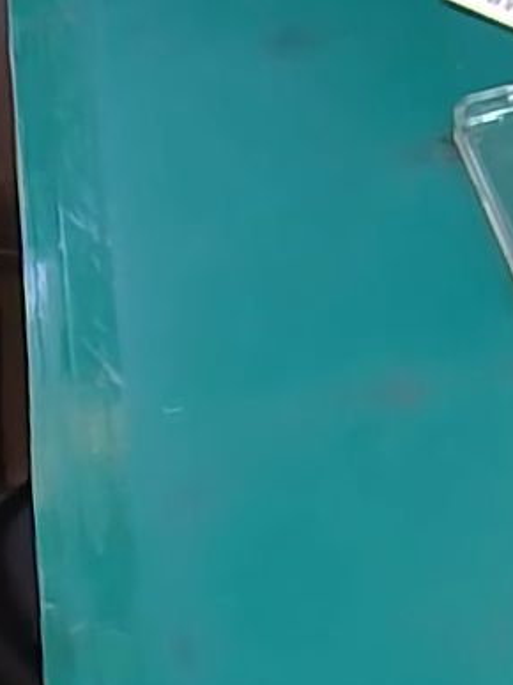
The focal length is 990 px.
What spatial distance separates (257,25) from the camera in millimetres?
332

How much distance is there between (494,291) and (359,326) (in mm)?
40

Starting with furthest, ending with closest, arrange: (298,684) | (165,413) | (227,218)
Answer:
1. (227,218)
2. (165,413)
3. (298,684)

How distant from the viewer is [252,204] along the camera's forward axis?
0.982 ft

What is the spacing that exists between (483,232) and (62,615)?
0.154 metres

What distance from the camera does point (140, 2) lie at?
1.124 ft

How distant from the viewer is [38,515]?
10.23 inches

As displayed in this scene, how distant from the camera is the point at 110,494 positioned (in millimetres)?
259

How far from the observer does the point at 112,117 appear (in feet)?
1.052

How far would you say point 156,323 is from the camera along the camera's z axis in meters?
0.284

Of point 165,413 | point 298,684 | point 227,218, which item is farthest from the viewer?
point 227,218

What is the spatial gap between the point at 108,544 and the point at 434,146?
15.2cm

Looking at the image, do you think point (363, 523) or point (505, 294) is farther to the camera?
point (505, 294)

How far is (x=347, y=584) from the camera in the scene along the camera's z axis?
0.794 feet

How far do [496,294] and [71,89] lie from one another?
155mm

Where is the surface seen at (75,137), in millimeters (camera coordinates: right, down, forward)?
(-57, -65, 319)

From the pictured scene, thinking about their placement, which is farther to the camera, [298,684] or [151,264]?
[151,264]

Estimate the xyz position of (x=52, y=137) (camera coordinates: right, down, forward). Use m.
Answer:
(-0.064, -0.065, 0.320)

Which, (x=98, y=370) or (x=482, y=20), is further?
(x=482, y=20)

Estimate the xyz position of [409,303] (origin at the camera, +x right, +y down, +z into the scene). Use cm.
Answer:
(4.4, -1.1, 27.9)

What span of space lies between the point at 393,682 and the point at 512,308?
105mm

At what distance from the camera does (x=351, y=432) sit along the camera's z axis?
261 millimetres
